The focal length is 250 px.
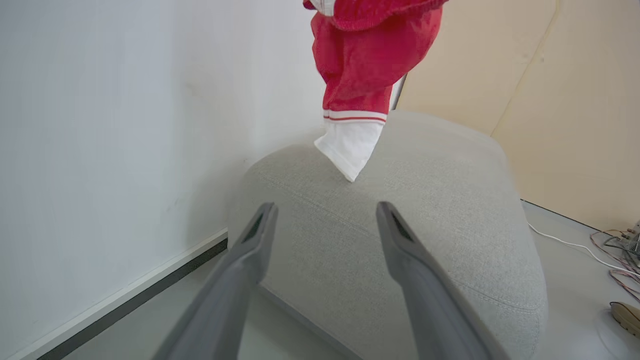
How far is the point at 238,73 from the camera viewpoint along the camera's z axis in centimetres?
49.4

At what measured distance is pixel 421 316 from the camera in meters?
0.067

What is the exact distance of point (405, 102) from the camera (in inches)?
48.87

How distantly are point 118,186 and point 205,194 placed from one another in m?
0.175

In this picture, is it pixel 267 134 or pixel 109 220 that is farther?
pixel 267 134

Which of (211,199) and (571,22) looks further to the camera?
(571,22)

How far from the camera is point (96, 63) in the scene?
29.8cm

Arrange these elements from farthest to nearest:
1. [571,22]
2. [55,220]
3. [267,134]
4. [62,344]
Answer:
[571,22] → [267,134] → [62,344] → [55,220]

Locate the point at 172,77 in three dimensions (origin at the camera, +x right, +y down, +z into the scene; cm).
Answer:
(-23.9, -18.3, 38.7)

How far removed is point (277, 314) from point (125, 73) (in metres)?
0.478

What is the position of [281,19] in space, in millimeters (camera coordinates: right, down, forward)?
(-87, -377, 531)

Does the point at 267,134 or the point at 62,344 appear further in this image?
the point at 267,134

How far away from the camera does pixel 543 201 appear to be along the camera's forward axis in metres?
1.018

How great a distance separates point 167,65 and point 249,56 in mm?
176

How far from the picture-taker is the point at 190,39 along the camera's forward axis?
0.387 meters

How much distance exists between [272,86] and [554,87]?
3.474ft

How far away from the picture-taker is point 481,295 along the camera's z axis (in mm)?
265

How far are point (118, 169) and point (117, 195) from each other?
1.74 inches

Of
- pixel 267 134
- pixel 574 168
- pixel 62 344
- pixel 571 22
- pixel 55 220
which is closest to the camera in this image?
pixel 55 220

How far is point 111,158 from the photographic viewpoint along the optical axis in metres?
0.355

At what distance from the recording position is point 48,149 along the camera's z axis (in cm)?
28.7

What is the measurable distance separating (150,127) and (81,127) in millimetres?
91

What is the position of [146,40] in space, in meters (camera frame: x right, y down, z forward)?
(-0.249, -0.215, 0.336)
